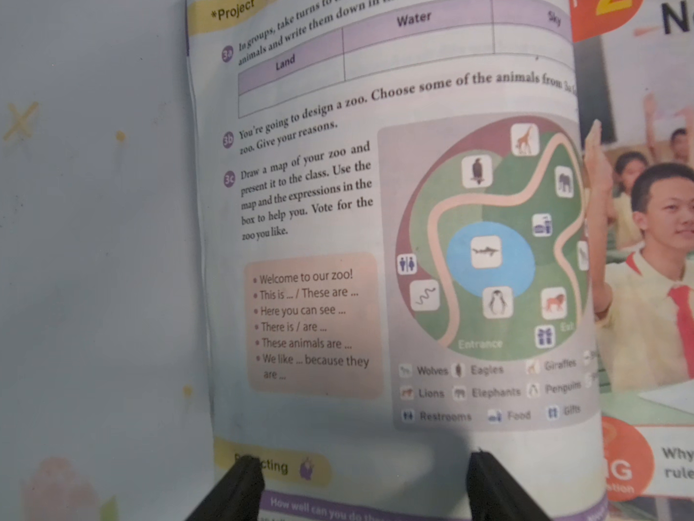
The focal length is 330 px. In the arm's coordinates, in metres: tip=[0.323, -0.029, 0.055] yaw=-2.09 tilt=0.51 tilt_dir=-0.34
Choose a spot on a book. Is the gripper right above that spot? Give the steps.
Book: pixel (413, 214)
Spot straight below the gripper: (370, 435)
Offset right in the image: about 0.013 m
Offset up in the image: about 0.065 m
Image right, in the arm's axes = (cos(yaw), sin(yaw)) = (cos(-2.09), sin(-2.09)) = (-0.496, -0.868)
Image up, in the arm's axes = (-sin(yaw), cos(yaw)) = (0.868, -0.496)
Move = offset right * image right + offset up * image up = 0.013 * (-0.496, -0.868) + 0.065 * (0.868, -0.496) = (0.050, -0.044) m
New position = tip + move = (0.323, -0.029) + (0.050, -0.044) = (0.373, -0.073) m
Distance to move = sqrt(0.050^2 + (-0.044)^2) = 0.067 m
Lined up (within 0.02 m)? 0.067 >= 0.02, so no
